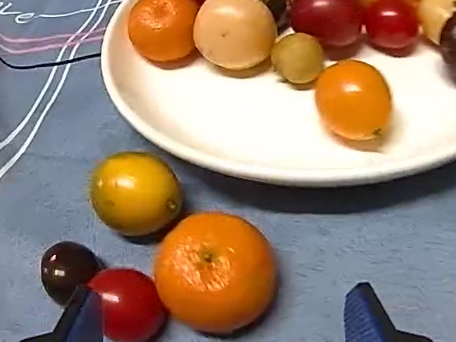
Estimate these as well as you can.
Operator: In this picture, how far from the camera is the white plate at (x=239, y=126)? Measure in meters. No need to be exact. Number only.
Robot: 0.24
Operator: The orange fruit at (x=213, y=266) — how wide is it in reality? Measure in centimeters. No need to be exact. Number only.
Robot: 4
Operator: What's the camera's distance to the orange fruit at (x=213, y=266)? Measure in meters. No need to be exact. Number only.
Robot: 0.16
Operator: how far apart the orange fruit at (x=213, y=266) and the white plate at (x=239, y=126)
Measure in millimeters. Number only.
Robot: 99
